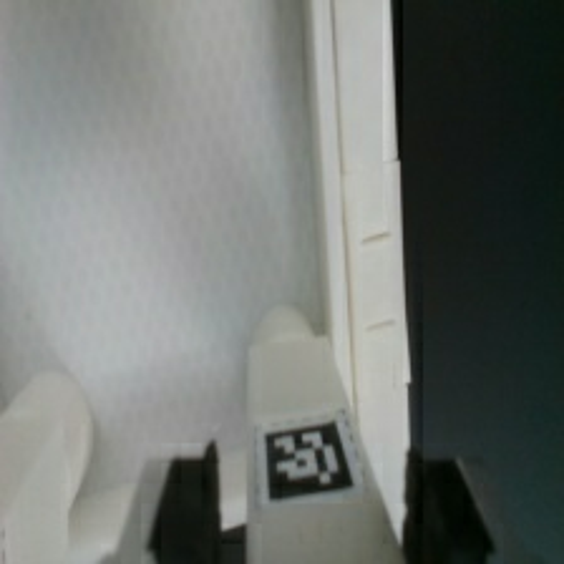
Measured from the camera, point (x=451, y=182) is 18.4 cm away.
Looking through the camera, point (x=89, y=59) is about 15.9 cm away.
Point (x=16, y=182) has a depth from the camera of 16.2 cm.
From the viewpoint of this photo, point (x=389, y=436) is 16.3 cm away.
